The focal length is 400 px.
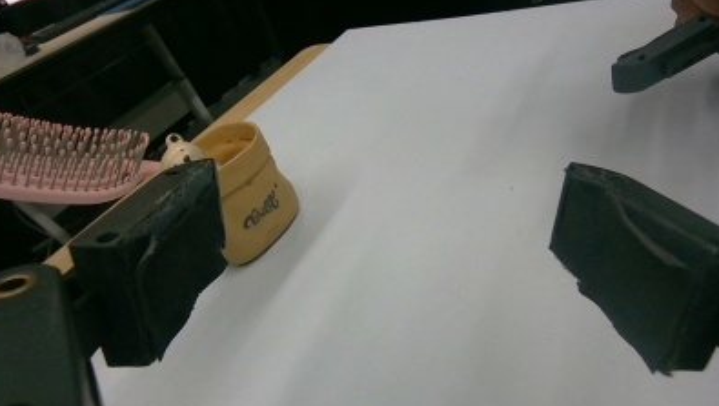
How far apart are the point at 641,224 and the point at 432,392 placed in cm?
14.6

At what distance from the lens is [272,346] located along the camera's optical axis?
23.7 centimetres

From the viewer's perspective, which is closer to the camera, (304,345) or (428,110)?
(304,345)

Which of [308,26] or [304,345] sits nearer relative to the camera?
[304,345]

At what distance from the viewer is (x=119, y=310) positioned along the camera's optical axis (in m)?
0.07

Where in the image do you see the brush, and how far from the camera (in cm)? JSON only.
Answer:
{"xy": [57, 157], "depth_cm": 19.9}

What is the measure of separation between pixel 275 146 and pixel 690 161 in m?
0.35

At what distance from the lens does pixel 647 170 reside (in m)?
0.25

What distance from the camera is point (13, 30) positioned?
129.4 centimetres

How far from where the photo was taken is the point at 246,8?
2302 millimetres

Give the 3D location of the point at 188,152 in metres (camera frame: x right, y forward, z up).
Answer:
(-0.103, 0.238, 0.031)

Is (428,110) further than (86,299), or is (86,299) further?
(428,110)

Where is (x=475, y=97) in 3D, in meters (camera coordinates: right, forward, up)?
(0.109, 0.369, 0.099)

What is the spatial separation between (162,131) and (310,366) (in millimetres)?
1807

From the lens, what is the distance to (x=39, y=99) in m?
1.45

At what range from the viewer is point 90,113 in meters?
1.60

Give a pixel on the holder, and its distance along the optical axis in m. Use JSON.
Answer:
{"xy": [248, 197], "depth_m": 0.274}

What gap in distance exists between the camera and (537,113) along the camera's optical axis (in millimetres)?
322
